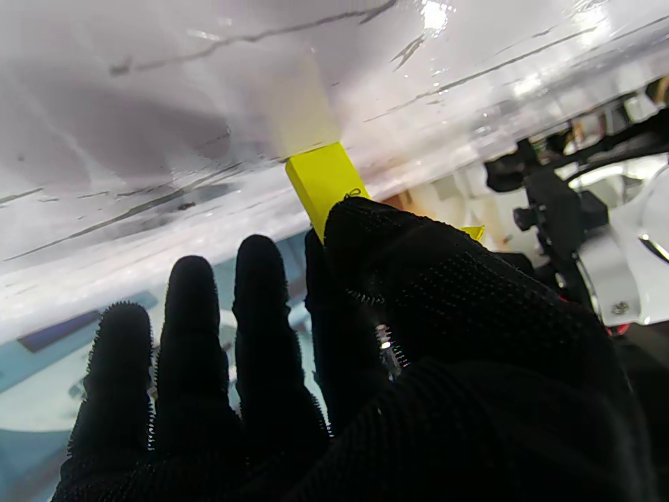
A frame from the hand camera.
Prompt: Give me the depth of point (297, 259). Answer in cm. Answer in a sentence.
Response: The distance from the camera to point (297, 259) is 100.9 centimetres.

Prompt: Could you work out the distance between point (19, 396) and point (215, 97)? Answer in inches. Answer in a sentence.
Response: As the crow flies, point (19, 396) to point (215, 97) is 28.0 inches.

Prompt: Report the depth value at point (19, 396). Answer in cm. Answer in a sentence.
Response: Point (19, 396) has a depth from the camera of 53.9 centimetres.

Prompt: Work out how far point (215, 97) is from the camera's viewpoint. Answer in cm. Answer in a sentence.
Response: Measured from the camera, point (215, 97) is 5.9 centimetres away.

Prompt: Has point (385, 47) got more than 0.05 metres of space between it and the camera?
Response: yes

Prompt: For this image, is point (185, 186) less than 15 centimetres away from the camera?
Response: yes

